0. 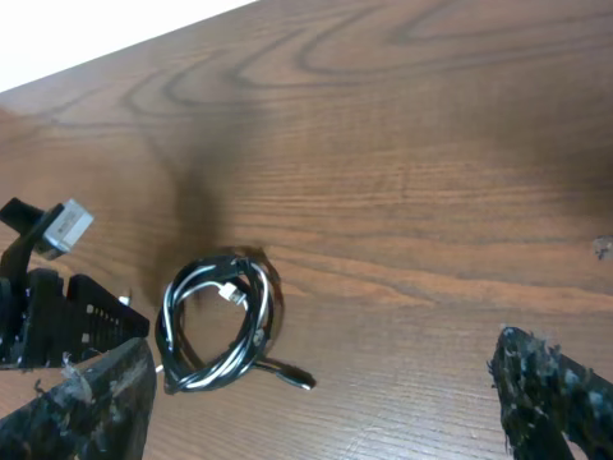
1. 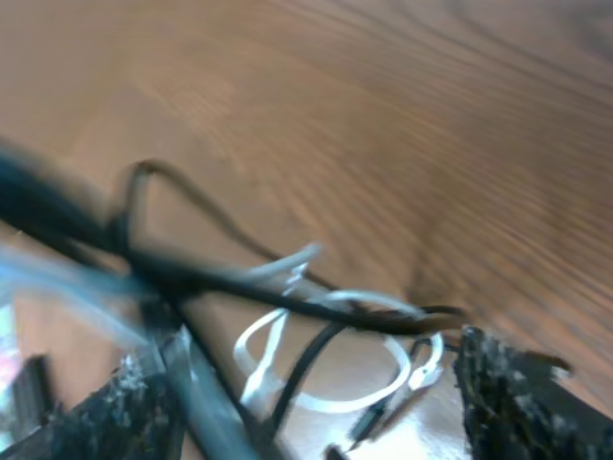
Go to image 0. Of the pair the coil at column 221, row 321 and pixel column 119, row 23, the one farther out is pixel column 119, row 23.
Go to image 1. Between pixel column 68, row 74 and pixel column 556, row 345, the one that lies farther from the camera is pixel column 68, row 74.
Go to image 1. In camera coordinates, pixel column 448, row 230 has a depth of 299 mm.
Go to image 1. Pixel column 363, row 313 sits 319 mm from the camera.
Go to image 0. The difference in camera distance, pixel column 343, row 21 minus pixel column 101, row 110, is -189 mm.
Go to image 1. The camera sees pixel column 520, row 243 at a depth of 267 mm.
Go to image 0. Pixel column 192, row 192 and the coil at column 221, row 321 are 154 mm apart.
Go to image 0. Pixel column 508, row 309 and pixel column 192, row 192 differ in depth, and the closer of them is pixel column 508, row 309.
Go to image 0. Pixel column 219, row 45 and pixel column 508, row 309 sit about 444 mm from each other.
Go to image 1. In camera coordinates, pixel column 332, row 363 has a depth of 320 mm.
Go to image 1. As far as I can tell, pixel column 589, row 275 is 239 mm from the camera.
